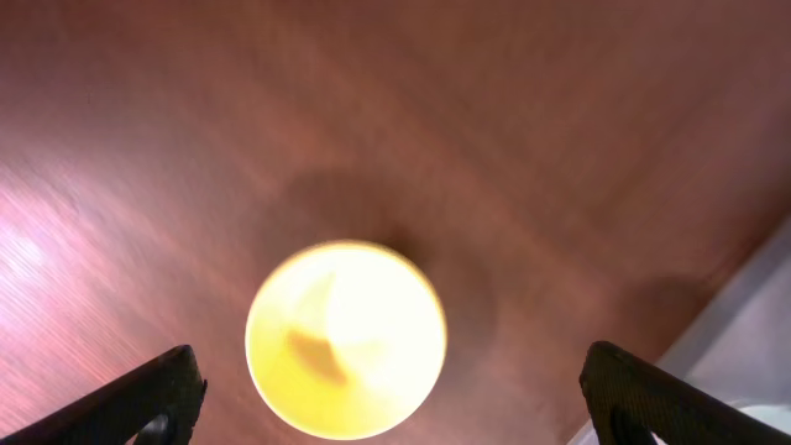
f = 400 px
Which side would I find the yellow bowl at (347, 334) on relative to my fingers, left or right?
Going by the photo, left.
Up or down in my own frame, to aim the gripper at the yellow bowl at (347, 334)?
It's down in the gripper's frame.
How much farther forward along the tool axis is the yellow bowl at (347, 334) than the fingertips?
The yellow bowl at (347, 334) is 15.5 centimeters ahead.
